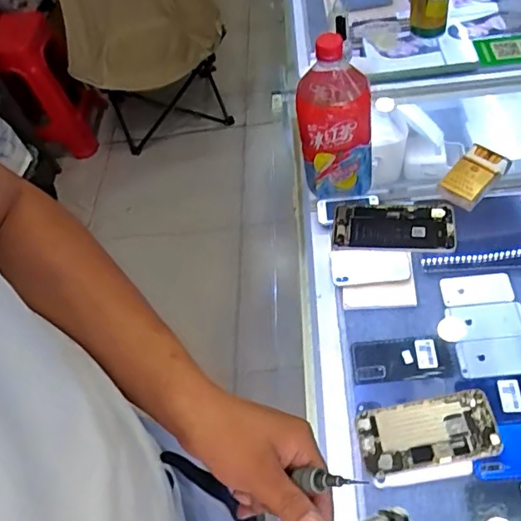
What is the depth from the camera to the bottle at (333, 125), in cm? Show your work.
Edge pixels: (333, 32), (333, 198)
True span parallel to the image plane ≈ 20.9 cm
Apparent span = 198 - 32 = 166 px
Focal length ≈ 520 px
Depth = focal length * true span / apparent span = 520 * 20.9 / 166 = 65.5 cm
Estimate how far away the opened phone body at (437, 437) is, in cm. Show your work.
Edge pixels: (359, 449), (494, 415)
True span parallel to the image plane ≈ 14.0 cm
Apparent span = sqrt((494 - 359)^2 + (449 - 415)^2) = 139 px
Depth = focal length * true span / apparent span = 520 * 14.0 / 139 = 52.4 cm
